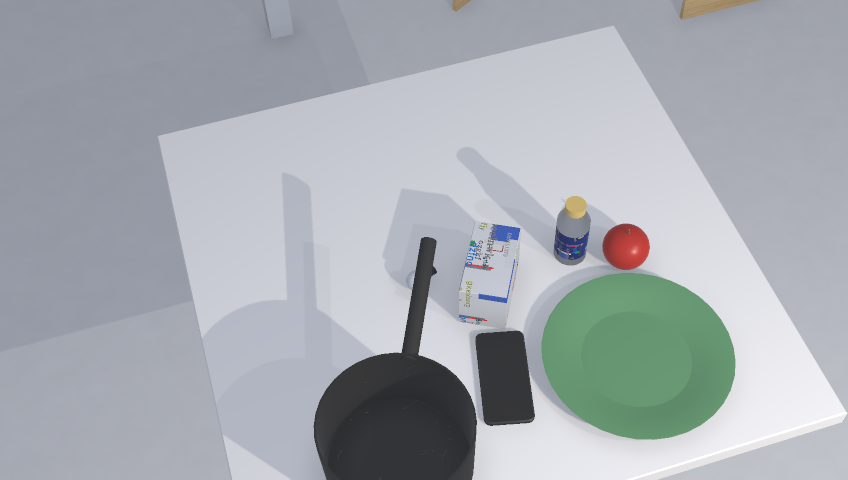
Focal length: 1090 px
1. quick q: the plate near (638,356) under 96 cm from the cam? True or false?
false
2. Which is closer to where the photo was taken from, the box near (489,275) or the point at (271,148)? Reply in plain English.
the box near (489,275)
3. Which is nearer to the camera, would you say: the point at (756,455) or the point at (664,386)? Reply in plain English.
That's the point at (664,386).
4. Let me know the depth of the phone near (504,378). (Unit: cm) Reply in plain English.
Roughly 148 cm.
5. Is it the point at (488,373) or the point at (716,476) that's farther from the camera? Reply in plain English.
The point at (716,476) lies farther out.
